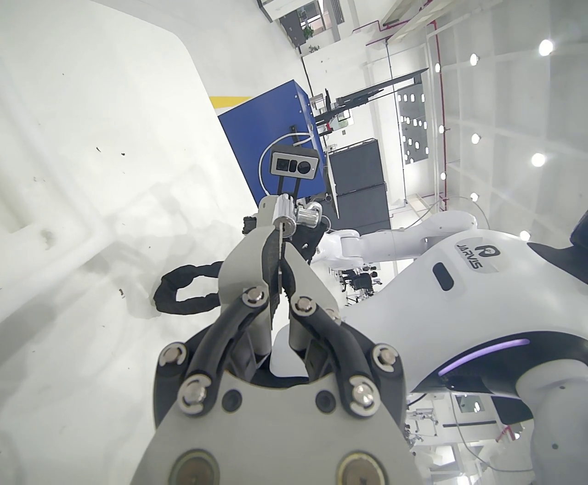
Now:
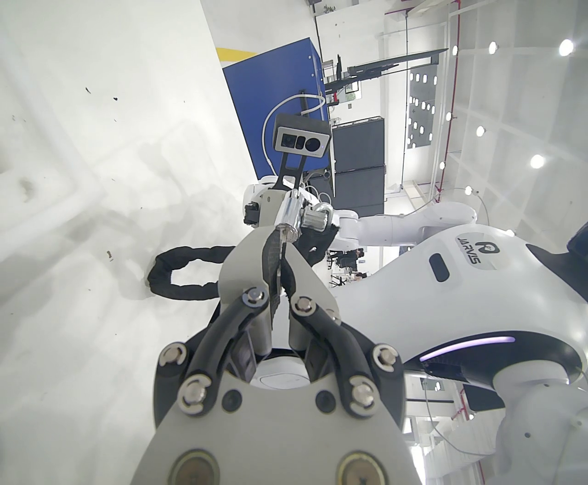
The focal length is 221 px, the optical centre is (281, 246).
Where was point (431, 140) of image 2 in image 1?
[428, 154]
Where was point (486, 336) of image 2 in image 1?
[500, 341]
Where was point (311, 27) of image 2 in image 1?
[299, 67]
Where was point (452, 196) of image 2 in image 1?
[458, 205]
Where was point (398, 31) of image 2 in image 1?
[380, 59]
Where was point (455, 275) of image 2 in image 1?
[459, 282]
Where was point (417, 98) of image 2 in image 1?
[408, 116]
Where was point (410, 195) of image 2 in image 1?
[416, 209]
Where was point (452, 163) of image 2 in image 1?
[453, 172]
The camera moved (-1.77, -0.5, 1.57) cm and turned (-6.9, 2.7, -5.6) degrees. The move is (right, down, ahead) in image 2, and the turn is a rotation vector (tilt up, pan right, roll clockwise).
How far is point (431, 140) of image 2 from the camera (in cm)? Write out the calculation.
Same point in image 1: (428, 154)
Lens distortion: too large to triangulate
Depth by eye ≈ 574.7 cm
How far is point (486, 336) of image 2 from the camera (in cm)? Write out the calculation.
Same point in image 1: (500, 341)
Lens distortion: too large to triangulate
Depth by eye ≈ 29.7 cm
